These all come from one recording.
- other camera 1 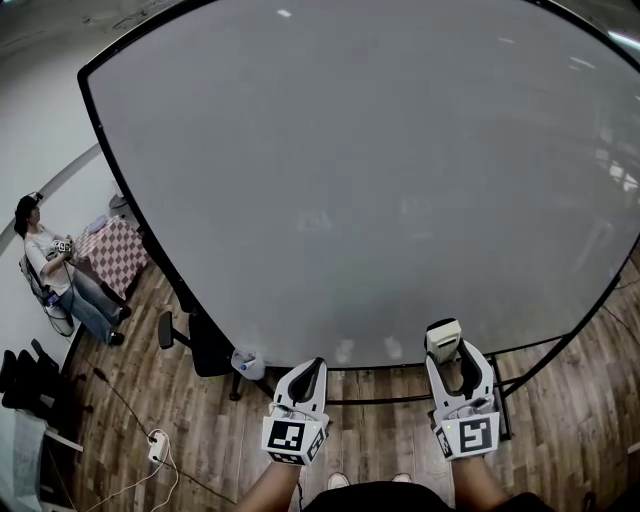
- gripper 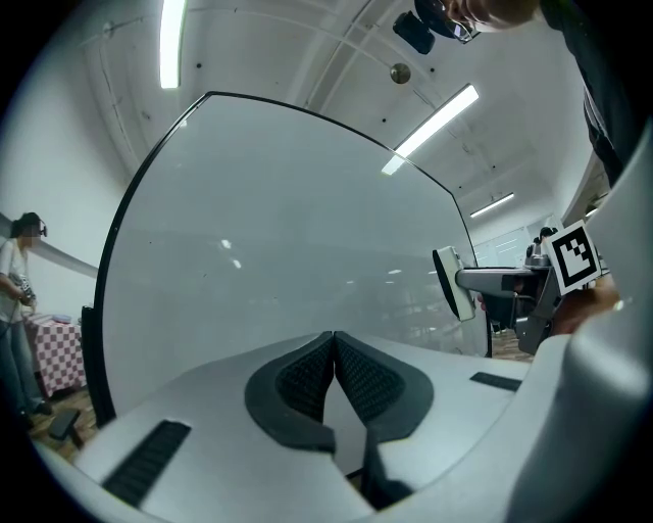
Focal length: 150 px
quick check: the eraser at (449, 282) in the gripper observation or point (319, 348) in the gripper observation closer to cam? Point (319, 348) in the gripper observation.
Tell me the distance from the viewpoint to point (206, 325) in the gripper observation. 6.1 inches.
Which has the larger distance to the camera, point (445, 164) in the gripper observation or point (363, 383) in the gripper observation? Point (445, 164) in the gripper observation.
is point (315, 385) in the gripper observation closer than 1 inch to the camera Nope.
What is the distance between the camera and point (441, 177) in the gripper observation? 94.5 inches.
